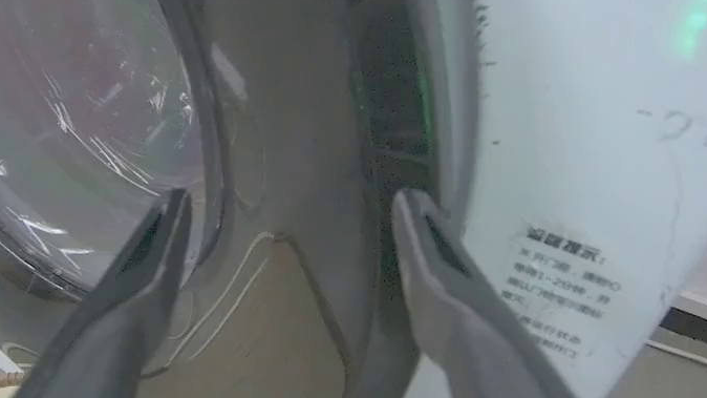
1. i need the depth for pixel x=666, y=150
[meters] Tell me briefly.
Relative to the camera, pixel x=666, y=150 sits at a depth of 0.138 m.
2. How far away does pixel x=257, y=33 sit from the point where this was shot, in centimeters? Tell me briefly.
Relative to the camera, pixel x=257, y=33 sits at a depth of 12.1 cm.
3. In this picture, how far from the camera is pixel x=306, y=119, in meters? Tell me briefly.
Measured from the camera, pixel x=306, y=119 is 0.127 m away.
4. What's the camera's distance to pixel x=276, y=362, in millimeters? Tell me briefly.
The range from the camera to pixel x=276, y=362 is 181 mm.
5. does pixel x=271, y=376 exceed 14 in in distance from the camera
No
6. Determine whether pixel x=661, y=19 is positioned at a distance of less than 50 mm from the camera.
No
